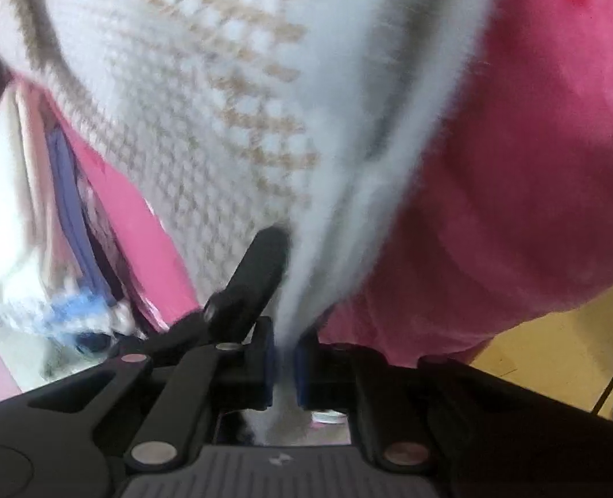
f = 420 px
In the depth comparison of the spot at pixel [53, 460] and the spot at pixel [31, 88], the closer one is the spot at pixel [53, 460].
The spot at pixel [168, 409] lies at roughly 68 millimeters from the camera.
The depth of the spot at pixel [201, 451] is 59 millimeters.
